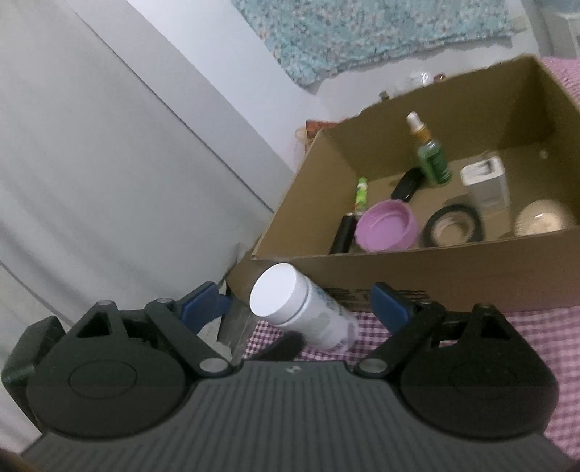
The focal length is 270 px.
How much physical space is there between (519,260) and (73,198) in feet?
3.959

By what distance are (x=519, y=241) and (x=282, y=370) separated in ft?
0.435

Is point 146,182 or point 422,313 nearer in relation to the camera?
point 422,313

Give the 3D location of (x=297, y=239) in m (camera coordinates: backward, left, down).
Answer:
(-0.339, -0.008, 0.020)

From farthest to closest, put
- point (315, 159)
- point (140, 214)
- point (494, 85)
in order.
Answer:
point (140, 214)
point (315, 159)
point (494, 85)

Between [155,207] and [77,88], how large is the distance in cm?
69.7

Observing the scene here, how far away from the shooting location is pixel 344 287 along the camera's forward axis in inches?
9.29

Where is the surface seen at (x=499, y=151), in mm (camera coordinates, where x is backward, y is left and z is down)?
(-263, -270, -92)

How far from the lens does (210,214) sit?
125.9cm

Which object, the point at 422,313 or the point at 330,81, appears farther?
the point at 330,81

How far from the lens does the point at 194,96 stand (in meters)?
1.012

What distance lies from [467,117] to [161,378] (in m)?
0.361

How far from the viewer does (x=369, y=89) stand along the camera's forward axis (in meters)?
1.328

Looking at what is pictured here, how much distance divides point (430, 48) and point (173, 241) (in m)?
1.544

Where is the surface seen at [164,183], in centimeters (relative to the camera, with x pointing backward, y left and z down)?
(-109.9, 55.8, -17.3)

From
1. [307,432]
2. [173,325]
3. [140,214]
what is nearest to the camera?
[307,432]

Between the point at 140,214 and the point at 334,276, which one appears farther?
the point at 140,214

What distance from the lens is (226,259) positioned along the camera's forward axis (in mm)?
1318

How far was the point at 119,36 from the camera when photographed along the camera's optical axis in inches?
32.14

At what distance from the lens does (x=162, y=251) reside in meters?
1.079

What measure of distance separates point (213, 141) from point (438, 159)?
1098 mm

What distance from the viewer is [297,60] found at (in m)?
1.308

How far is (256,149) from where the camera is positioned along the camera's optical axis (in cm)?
115.5
